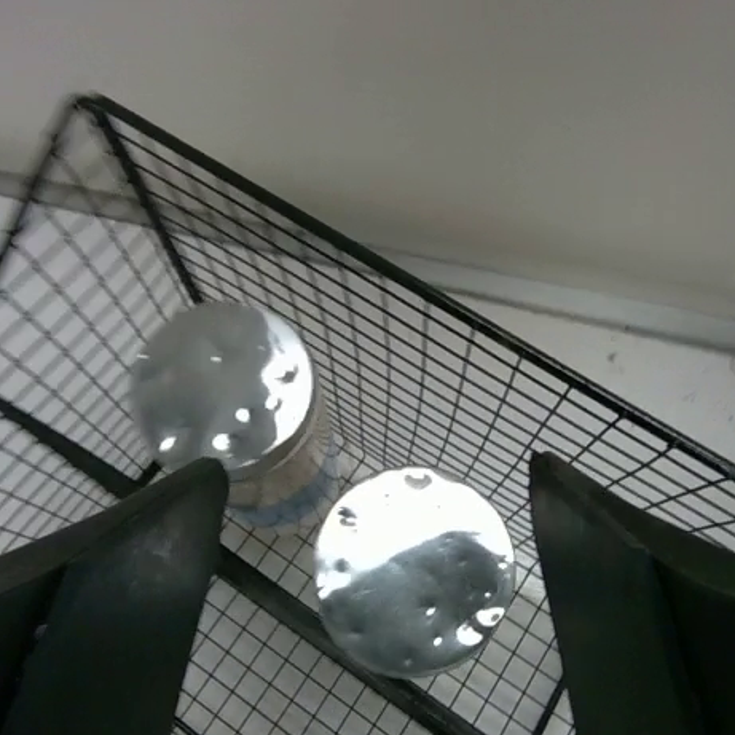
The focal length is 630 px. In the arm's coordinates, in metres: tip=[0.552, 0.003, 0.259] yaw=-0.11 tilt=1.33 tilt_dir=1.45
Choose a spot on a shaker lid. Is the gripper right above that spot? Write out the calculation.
Shaker lid: pixel (415, 566)
Where the gripper would land: (376, 506)
Error right in the image ≈ 0.011 m
Error up in the image ≈ -0.017 m
Image right, in the arm's axes = (cos(yaw), sin(yaw)) = (cos(-0.11), sin(-0.11)) = (0.994, -0.110)
Image up, in the arm's axes = (-sin(yaw), cos(yaw)) = (0.110, 0.994)
Move = error right × image right + error up × image up = 0.011 × (0.994, -0.110) + (-0.017) × (0.110, 0.994) = (0.009, -0.018) m
Target = tip + move = (0.552, 0.003) + (0.009, -0.018) = (0.561, -0.015) m
Length of the move = √(0.009² + (-0.018)²) = 0.02012 m
Lined up (within 0.02 m)? 0.02012 ≥ 0.02, so no
